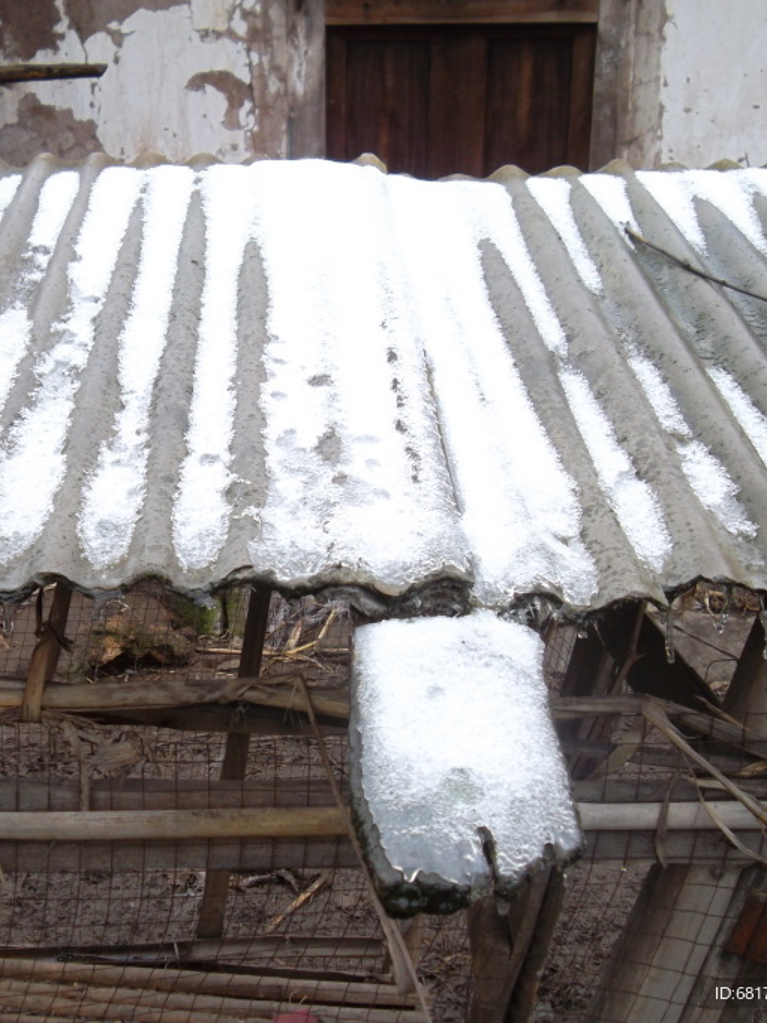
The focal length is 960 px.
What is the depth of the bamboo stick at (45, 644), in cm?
198.3
